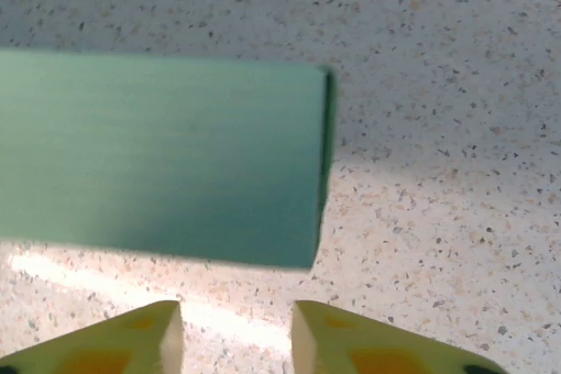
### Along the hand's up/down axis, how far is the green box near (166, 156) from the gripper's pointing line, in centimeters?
up: 3.5

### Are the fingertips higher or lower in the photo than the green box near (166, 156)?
lower

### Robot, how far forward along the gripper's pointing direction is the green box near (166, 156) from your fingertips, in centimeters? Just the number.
0.9

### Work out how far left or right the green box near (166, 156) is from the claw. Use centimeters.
left: 1.4

